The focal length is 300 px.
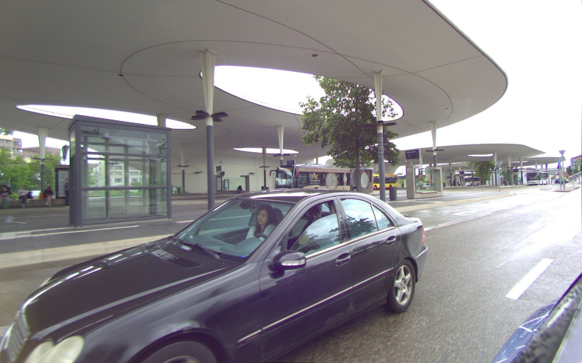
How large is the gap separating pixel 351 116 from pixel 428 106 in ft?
28.5

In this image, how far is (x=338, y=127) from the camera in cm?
2308

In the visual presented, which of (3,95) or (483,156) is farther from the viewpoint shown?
(483,156)

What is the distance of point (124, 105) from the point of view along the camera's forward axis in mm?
21362

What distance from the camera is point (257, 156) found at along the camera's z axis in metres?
57.4

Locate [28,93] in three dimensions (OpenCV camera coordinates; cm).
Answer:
(-1565, -494, 1822)

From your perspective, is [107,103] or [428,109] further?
[428,109]

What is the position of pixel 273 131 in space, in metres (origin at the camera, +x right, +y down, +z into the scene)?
(-1.47, -4.89, 32.98)

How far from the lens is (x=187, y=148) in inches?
1705

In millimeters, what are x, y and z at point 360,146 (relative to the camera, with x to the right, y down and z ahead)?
(5882, -2416, 24084)

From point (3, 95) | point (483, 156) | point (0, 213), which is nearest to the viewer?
point (0, 213)

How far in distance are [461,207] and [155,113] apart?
21984mm

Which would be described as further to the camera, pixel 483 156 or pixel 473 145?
pixel 483 156

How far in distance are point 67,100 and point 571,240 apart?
83.7ft

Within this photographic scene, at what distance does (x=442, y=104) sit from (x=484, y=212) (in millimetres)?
13093

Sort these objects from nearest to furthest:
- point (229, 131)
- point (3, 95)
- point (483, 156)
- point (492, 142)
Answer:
point (3, 95) < point (229, 131) < point (492, 142) < point (483, 156)

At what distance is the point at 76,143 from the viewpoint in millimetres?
8957

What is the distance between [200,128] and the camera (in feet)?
105

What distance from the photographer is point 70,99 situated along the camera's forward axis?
1967cm

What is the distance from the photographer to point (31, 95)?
18576mm

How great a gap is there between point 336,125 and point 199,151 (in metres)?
31.5

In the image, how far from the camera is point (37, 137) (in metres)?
26.8

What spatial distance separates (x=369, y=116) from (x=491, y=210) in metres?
9.95
